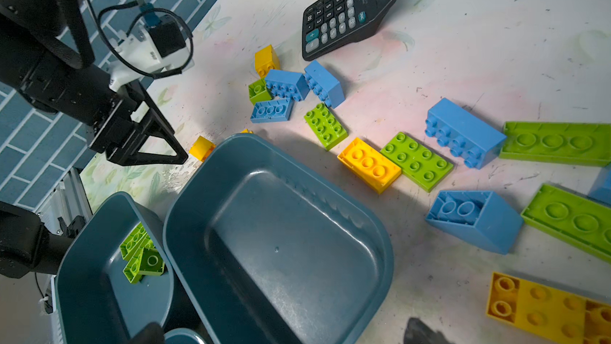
> how far r the fingers from the green brick seen at (559, 143)
(Unit: cm)
~27.5 centimetres.
> does the gripper need to shift left to line up with the yellow brick seen at (361, 158)
(yes/no)
No.
> Aligning with the light blue lego seen at (474, 141). Lateral correction? Vertical correction? (Unit: cm)
Right 17.4 centimetres / up 2.9 centimetres.
